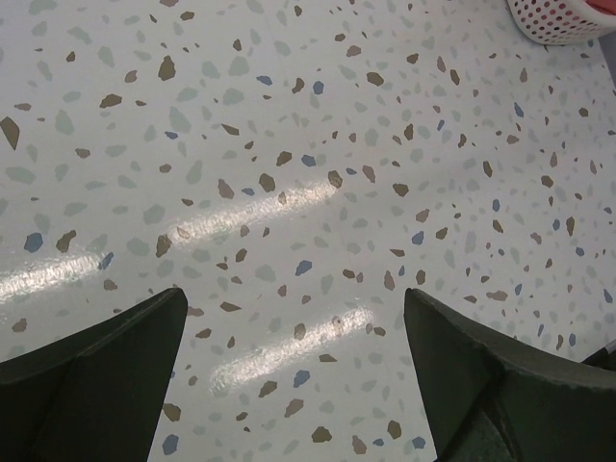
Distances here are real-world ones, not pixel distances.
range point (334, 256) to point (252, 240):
83 mm.
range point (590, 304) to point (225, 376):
466 mm.
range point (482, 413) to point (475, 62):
495 mm.
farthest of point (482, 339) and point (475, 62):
Point (475, 62).
